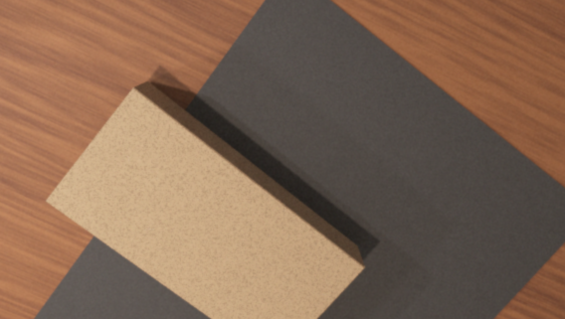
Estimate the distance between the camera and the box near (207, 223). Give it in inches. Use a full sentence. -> The camera is separated from the box near (207, 223) by 15.0 inches.
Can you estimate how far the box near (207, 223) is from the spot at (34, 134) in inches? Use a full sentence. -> In the real scene, the spot at (34, 134) and the box near (207, 223) are separated by 6.2 inches, point to point.
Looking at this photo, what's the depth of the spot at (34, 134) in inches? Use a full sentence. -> The camera sees the spot at (34, 134) at a depth of 15.9 inches.
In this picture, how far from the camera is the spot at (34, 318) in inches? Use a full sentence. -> In this image, the depth of the spot at (34, 318) is roughly 17.5 inches.
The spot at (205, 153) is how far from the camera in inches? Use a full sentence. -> From the lens, the spot at (205, 153) is about 14.4 inches away.
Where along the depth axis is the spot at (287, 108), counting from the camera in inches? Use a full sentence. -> Measured from the camera, the spot at (287, 108) is 15.7 inches away.
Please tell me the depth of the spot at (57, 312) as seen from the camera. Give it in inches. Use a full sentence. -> The picture puts the spot at (57, 312) at a depth of 17.5 inches.
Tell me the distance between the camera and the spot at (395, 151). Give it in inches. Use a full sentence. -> From where the picture was taken, the spot at (395, 151) is about 16.1 inches away.
